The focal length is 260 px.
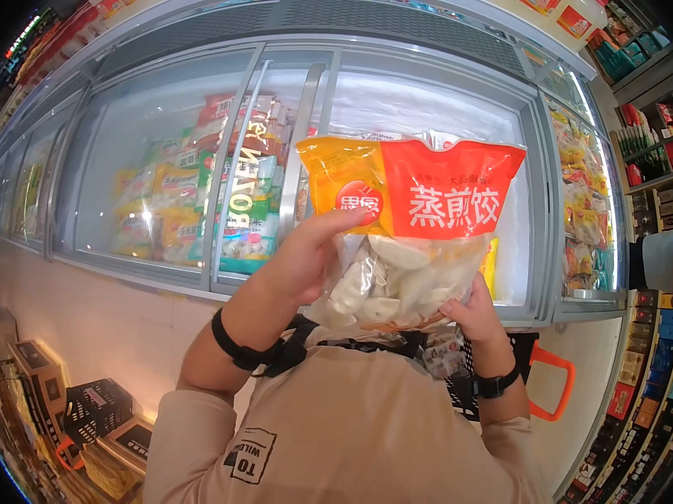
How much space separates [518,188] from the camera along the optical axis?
623 mm

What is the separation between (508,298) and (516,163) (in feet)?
1.89

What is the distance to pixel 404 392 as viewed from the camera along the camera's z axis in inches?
10.63

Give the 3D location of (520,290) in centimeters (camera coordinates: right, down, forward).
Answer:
(51.4, 10.3, 58.9)

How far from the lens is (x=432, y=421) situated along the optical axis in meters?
0.23

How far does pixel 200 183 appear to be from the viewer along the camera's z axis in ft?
2.35

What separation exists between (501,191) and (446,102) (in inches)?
24.86

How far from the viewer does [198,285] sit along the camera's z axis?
0.50 meters

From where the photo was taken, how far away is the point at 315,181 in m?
0.24

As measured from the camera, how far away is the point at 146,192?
725 mm

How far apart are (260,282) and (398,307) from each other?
142 millimetres

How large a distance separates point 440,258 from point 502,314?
0.53m

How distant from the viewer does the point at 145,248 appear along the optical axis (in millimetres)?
746

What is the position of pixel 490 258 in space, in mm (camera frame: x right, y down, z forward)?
(494, 18, 732)

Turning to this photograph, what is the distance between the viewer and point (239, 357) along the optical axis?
0.27 metres

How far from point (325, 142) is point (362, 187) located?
5.6 cm

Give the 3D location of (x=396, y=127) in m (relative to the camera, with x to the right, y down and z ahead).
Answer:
(0.216, -0.462, 0.862)

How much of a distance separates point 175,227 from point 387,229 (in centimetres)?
85.2
